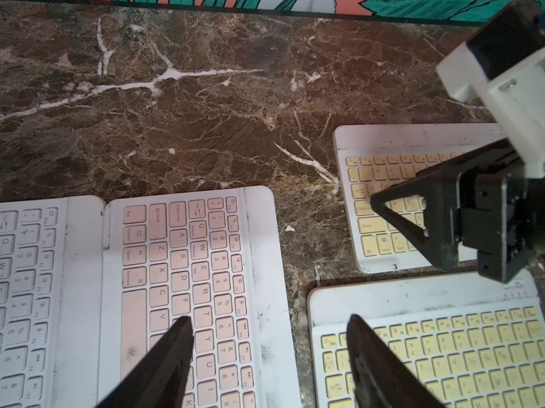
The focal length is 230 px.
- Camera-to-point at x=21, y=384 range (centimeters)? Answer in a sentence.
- From the lens, the point at x=21, y=384 is about 16.0 cm away.
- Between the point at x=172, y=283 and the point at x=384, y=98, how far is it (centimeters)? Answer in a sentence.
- Taking depth into account, the point at x=384, y=98 and the point at x=172, y=283 are 30.0 cm apart.
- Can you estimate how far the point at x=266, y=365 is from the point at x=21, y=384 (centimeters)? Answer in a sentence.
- From the point at x=21, y=384 to the point at x=266, y=365 it is 17.3 cm.
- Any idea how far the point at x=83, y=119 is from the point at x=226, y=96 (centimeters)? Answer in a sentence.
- The estimated distance from the point at x=226, y=96 to the point at x=83, y=119 is 13.8 cm.
